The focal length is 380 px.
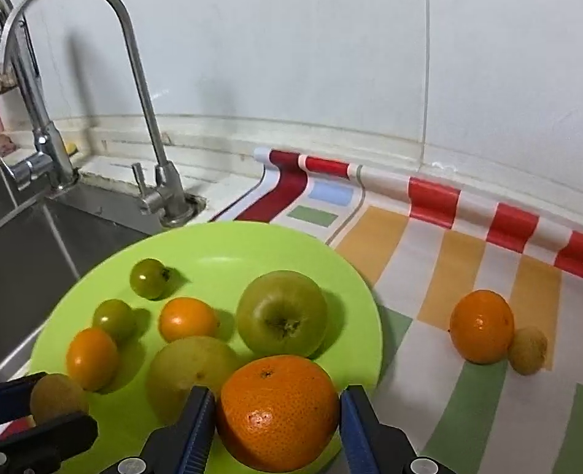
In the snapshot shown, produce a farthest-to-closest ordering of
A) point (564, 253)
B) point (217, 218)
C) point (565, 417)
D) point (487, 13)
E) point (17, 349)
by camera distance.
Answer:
point (17, 349) → point (217, 218) → point (564, 253) → point (487, 13) → point (565, 417)

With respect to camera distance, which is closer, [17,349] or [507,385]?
[507,385]

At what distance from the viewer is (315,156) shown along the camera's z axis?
1.117 ft

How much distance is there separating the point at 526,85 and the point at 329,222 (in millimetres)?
202

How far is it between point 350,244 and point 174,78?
11.45 inches

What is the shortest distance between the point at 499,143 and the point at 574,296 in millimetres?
132

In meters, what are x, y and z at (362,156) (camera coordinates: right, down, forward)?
(0.063, -0.073, 0.329)

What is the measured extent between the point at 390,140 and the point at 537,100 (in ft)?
0.442

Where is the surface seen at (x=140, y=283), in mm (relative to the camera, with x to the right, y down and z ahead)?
(-103, 30, 244)

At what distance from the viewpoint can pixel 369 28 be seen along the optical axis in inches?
10.61

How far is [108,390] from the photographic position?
7.60 inches

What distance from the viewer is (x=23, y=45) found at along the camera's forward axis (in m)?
0.380

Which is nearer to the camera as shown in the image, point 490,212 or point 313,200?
point 490,212

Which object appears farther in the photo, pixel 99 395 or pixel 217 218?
pixel 217 218

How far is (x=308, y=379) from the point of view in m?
0.112

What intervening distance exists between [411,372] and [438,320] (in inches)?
1.79

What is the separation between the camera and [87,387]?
18.0cm

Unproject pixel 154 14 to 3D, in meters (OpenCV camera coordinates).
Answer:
(-0.152, -0.265, 0.365)

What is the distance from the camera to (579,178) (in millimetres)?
233

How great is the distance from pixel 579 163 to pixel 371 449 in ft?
0.905

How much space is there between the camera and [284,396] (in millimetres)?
106

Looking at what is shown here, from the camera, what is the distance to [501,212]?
0.261 metres

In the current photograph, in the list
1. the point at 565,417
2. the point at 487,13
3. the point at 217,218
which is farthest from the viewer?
the point at 217,218
